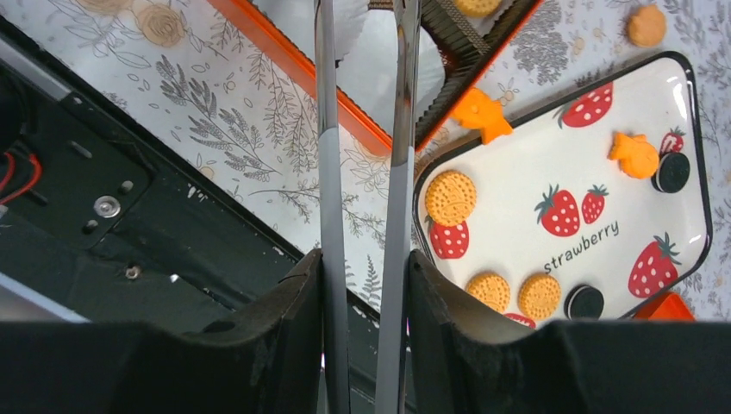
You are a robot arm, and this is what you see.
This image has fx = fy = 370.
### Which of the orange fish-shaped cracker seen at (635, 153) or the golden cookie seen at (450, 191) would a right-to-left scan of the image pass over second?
the golden cookie

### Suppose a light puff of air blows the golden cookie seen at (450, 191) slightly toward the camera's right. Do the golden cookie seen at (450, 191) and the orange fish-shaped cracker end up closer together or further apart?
closer together

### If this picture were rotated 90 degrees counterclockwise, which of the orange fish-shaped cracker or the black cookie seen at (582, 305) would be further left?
the orange fish-shaped cracker

